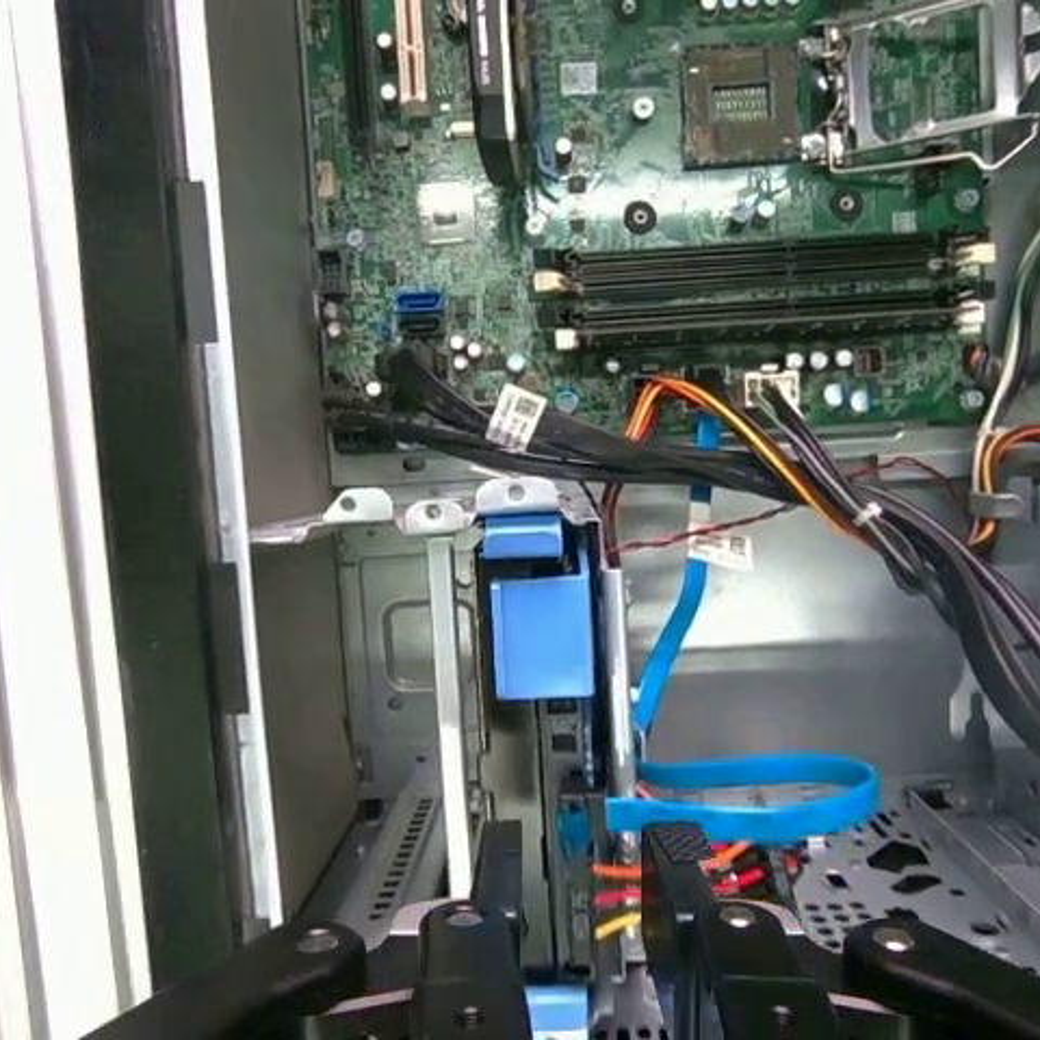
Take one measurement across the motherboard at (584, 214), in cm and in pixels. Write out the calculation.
Physical span ~ 24.6 cm
Edges: (313, 214), (984, 214)
Apparent span = 984 - 313 = 671 px
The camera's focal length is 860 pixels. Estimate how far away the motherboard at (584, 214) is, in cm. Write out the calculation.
Depth = focal length * physical span / apparent span = 860 * 24.6 / 671 = 31.5 cm
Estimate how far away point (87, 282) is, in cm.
16.7
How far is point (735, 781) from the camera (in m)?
0.229
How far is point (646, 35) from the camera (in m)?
0.310
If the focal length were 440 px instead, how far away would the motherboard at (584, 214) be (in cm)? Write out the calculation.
Depth = focal length * physical span / apparent span = 440 * 24.6 / 671 = 16.1 cm
